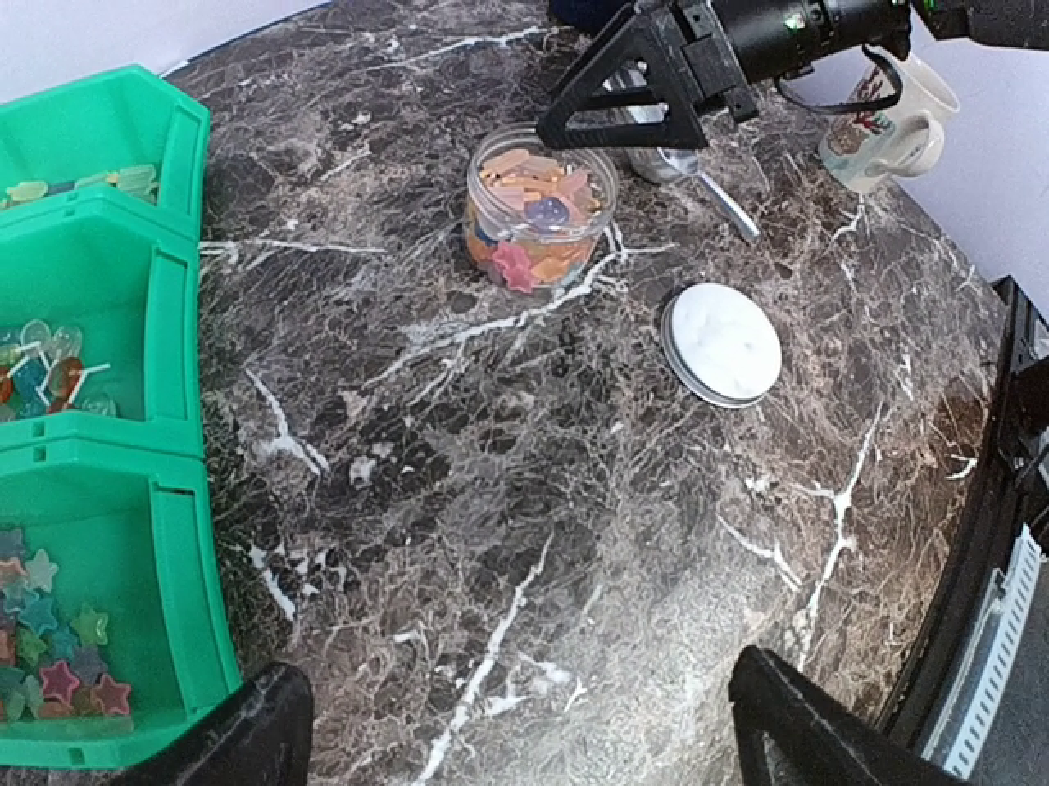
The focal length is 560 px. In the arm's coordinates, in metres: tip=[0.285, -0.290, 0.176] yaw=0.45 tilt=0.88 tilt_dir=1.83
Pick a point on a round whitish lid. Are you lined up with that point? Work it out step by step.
Round whitish lid: at (726, 343)
Going straight down, the gripper lands at: (444, 662)
Gap right in the image ≈ 0.166 m
Gap up in the image ≈ 0.176 m
Image right, in the arm's axes = (cos(yaw), sin(yaw)) = (cos(0.45), sin(0.45)) = (0.900, 0.435)
Image up, in the arm's axes = (-sin(yaw), cos(yaw)) = (-0.435, 0.900)
Move = gap right × image right + gap up × image up = 0.166 × (0.900, 0.435) + 0.176 × (-0.435, 0.900) = (0.073, 0.231) m
Target = tip + move = (0.285, -0.290) + (0.073, 0.231) = (0.358, -0.059) m
Length of the move = √(0.073² + 0.231²) = 0.242 m
Lined up (within 0.02 m)? 0.242 ≥ 0.02, so no
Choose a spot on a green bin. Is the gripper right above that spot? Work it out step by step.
Green bin: at (118, 514)
Going straight down, the gripper lands at: (444, 662)
Gap right in the image ≈ -0.167 m
Gap up in the image ≈ 0.055 m
Image right, in the arm's axes = (cos(yaw), sin(yaw)) = (cos(0.45), sin(0.45)) = (0.900, 0.435)
Image up, in the arm's axes = (-sin(yaw), cos(yaw)) = (-0.435, 0.900)
Move = gap right × image right + gap up × image up = -0.167 × (0.900, 0.435) + 0.055 × (-0.435, 0.900) = (-0.174, -0.023) m
Target = tip + move = (0.285, -0.290) + (-0.174, -0.023) = (0.111, -0.313) m
Length of the move = √((-0.174)² + (-0.023)²) = 0.176 m
Lined up (within 0.02 m)? 0.176 ≥ 0.02, so no
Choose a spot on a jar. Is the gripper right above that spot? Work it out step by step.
Jar: at (526, 254)
Going straight down, the gripper lands at: (444, 662)
Gap right in the image ≈ 0.036 m
Gap up in the image ≈ 0.205 m
Image right, in the arm's axes = (cos(yaw), sin(yaw)) = (cos(0.45), sin(0.45)) = (0.900, 0.435)
Image up, in the arm's axes = (-sin(yaw), cos(yaw)) = (-0.435, 0.900)
Move = gap right × image right + gap up × image up = 0.036 × (0.900, 0.435) + 0.205 × (-0.435, 0.900) = (-0.057, 0.200) m
Target = tip + move = (0.285, -0.290) + (-0.057, 0.200) = (0.228, -0.090) m
Length of the move = √((-0.057)² + 0.200²) = 0.208 m
Lined up (within 0.02 m)? 0.208 ≥ 0.02, so no
